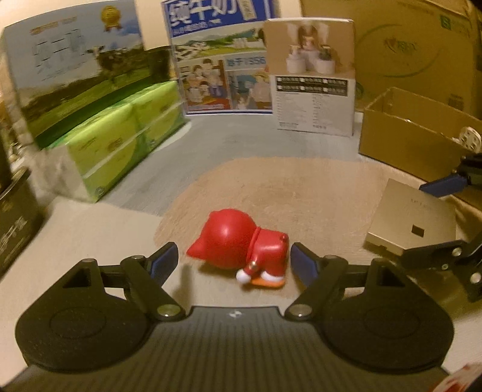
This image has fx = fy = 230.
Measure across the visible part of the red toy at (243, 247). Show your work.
Actual span ≈ 5.9 cm
Opposite edges: (203, 227), (285, 269)
Span in pixels = √((285 − 203)² + (269 − 227)²) = 92 px
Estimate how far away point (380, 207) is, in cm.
16.2
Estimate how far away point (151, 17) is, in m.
0.42
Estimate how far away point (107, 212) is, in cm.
24.6
